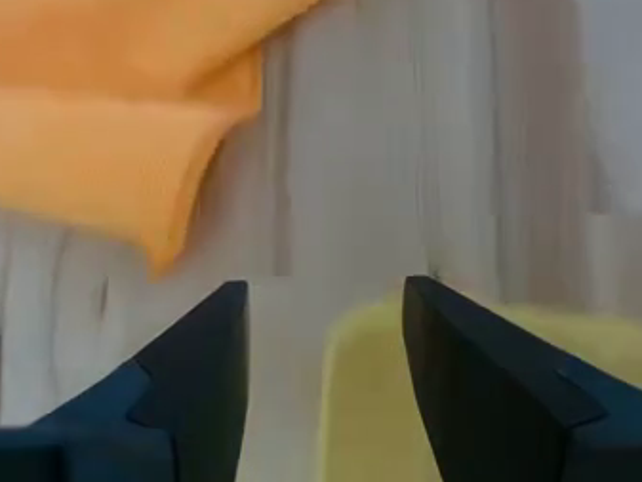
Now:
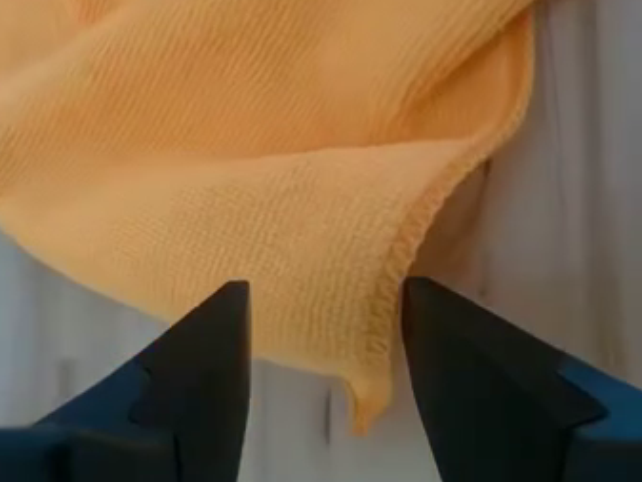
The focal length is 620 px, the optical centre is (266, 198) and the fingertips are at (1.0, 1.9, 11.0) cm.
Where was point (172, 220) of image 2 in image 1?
[15, 132]
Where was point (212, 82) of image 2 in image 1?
[45, 49]
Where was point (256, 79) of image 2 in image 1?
[79, 51]
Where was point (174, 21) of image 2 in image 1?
[15, 5]
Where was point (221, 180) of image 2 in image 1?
[56, 109]
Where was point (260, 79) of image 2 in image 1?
[82, 52]
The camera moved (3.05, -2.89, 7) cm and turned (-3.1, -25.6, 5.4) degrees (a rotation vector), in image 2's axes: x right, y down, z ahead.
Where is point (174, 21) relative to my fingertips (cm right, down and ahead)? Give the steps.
Same point in image 1: (15, 5)
Lens distortion: small
Without the rotation = (15, 5) rotated by (3.1, 25.6, -5.4) degrees = (285, -6)
Parallax in x = 285 - 174 = 111 px
Pixels from centre = 285 - 266 = 19 px
Depth = (focal length × move right - pixels from centre × move ahead) / parallax = (620 × 3.05 - 19 × 7) / 111 = (1891 - 133) / 111 = 1758 / 111 = 15.8 cm
Right of the camera = (x - centre x) × depth / focal length = (174 - 266) × 15.8 / 620 = -2.3 cm
Down from the camera = (y - centre y) × depth / focal length = (21 - 198) × 15.8 / 620 = -4.5 cm
Offset = (right, down, depth) - fingertips = (-2.3, -4.5, 15.8) - (1.0, 1.9, 11.0) = (-3.3, -6.4, 4.8) cm
Between the fingers? no
